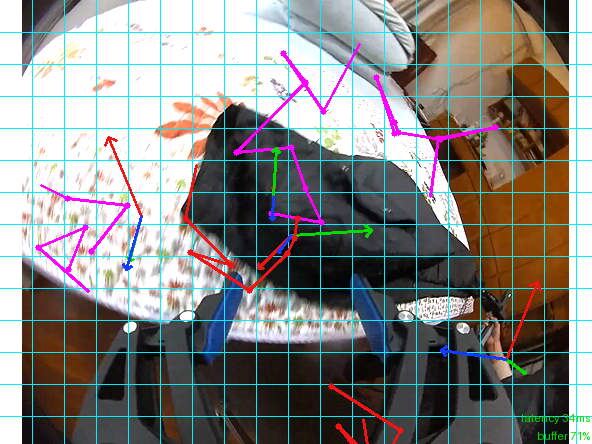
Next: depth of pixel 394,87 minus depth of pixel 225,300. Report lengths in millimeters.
1176 millimeters behind.
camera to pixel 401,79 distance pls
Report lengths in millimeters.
Roughly 1500 millimeters.
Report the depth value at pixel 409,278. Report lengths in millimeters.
It's roughly 326 millimeters from the lens.
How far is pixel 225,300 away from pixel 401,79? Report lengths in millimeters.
Around 2297 millimeters, point to point.
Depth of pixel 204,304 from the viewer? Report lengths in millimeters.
Close to 83 millimeters.
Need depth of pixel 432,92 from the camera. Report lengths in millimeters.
Maybe 1653 millimeters.
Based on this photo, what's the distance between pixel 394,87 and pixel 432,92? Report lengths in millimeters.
Best guess: 968 millimeters.
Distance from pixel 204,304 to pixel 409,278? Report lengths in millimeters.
I'd say 348 millimeters.
